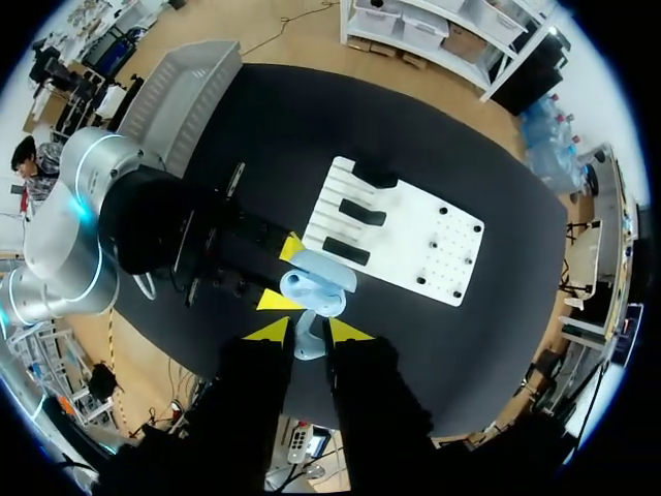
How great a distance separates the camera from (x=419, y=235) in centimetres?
32.0

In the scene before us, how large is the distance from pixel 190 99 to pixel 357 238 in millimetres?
485

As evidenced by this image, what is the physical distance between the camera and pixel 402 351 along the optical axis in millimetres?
322

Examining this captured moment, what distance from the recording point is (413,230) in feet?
1.052

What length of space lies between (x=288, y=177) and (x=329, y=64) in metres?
1.339

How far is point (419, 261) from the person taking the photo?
1.046 feet

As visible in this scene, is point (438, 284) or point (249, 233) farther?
point (438, 284)

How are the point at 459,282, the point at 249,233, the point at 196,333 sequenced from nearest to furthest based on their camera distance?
the point at 249,233
the point at 459,282
the point at 196,333

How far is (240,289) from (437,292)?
1.000 feet

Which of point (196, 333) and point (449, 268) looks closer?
point (449, 268)

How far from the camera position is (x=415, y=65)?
1.052 meters

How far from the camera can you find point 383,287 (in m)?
0.327

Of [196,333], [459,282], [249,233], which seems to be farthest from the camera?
[196,333]

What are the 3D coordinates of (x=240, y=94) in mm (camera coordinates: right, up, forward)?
(-157, 298, 351)

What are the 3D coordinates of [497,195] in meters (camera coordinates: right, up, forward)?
(0.353, 0.089, 0.315)

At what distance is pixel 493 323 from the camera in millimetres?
310

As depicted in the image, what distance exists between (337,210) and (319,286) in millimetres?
197

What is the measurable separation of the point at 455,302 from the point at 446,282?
1.71 inches

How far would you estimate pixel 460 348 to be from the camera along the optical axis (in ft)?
1.030

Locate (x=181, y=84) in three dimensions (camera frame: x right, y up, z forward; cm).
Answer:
(-34.8, 40.2, 36.6)

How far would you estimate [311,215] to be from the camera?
13.19 inches

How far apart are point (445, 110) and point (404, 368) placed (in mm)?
1473
